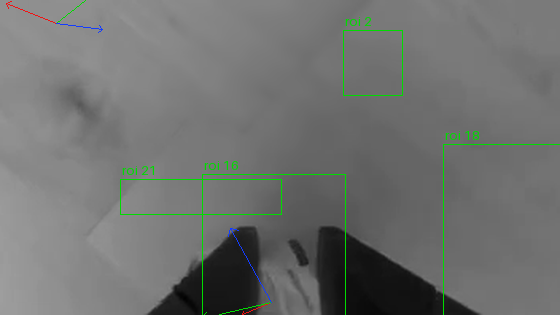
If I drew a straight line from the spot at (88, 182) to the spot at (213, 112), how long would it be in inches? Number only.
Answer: 1.4
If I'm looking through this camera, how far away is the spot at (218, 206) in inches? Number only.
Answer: 4.6
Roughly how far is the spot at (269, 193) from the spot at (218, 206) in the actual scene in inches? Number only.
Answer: 0.5
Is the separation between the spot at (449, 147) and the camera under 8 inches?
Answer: yep
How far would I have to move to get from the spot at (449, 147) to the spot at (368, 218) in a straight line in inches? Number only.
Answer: 0.9
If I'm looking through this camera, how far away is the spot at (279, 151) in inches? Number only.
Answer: 4.4
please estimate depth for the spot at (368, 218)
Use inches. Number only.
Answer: 4.5
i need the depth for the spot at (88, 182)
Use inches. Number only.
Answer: 4.7
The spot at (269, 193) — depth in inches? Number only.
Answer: 4.5
